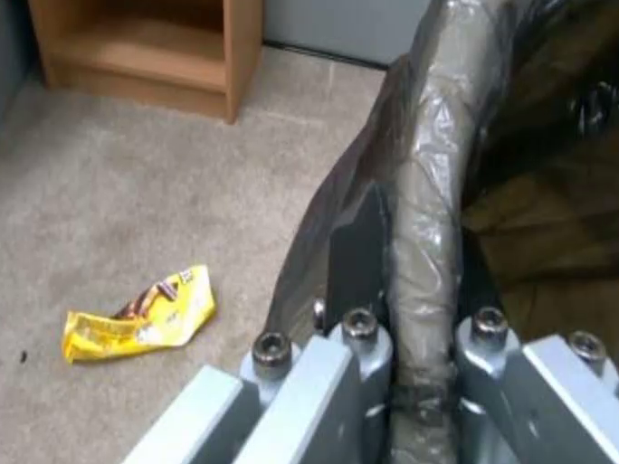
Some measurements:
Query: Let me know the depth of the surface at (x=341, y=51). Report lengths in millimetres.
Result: 1138 mm
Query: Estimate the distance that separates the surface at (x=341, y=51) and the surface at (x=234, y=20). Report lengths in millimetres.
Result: 361 mm
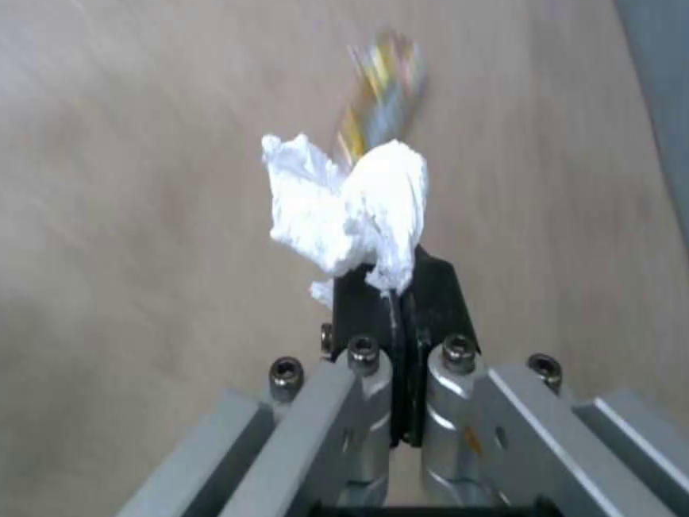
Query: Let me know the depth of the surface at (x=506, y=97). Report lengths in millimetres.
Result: 420 mm
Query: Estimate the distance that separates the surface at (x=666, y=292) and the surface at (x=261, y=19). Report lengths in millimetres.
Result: 476 mm
